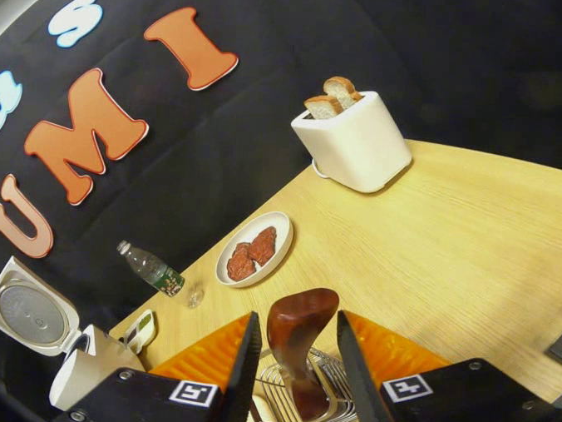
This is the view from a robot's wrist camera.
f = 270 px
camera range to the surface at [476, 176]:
275 millimetres.
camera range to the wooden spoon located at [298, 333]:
111 millimetres.
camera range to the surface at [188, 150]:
632 millimetres.
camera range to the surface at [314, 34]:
575 millimetres.
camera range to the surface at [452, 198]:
283 millimetres.
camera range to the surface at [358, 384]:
83 millimetres.
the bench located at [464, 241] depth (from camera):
230 millimetres.
